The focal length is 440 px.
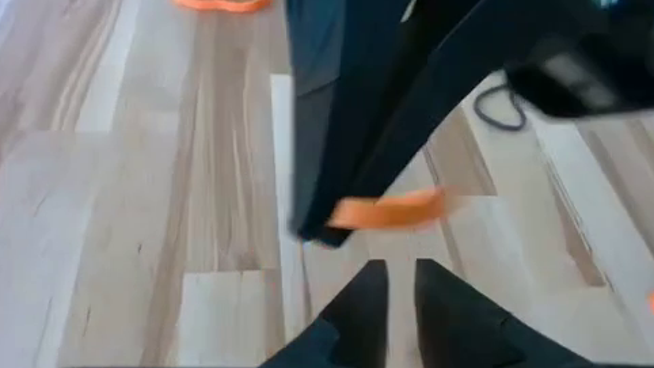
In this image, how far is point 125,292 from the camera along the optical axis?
19.6 centimetres

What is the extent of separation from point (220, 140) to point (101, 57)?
99mm

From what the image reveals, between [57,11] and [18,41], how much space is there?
0.037 m

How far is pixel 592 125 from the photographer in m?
0.315

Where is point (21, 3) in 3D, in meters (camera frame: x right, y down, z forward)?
(-0.198, -0.117, 0.308)

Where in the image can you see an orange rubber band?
[390, 211]

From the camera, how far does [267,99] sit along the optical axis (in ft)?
0.931

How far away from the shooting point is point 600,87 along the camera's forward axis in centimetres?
14.0

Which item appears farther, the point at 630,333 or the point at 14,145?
the point at 14,145

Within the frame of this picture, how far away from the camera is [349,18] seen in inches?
3.73

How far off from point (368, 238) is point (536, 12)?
0.148 m

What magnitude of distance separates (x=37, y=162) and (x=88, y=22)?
0.397 feet

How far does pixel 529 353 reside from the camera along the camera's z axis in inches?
2.29

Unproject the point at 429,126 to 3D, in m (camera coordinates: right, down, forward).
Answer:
(0.025, -0.014, 0.104)

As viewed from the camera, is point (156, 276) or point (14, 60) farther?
point (14, 60)

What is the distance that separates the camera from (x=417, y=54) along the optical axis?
104 mm

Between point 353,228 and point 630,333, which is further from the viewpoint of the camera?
point 630,333

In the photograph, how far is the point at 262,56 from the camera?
310 mm
